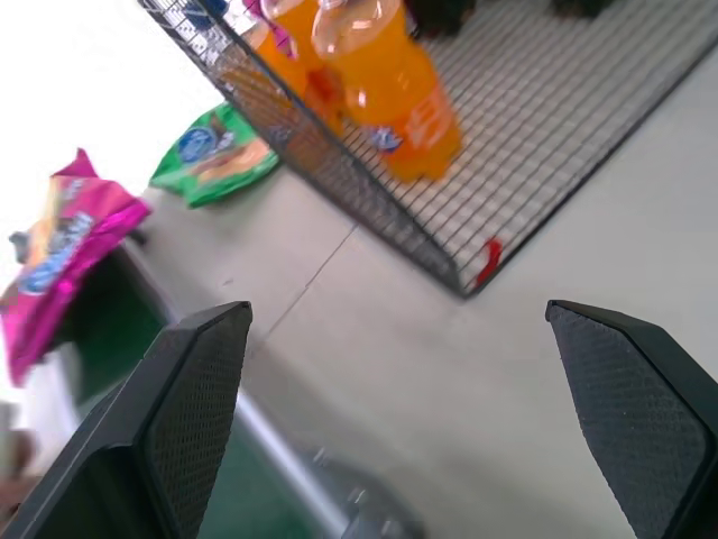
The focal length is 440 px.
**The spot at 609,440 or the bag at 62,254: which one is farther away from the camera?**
The bag at 62,254

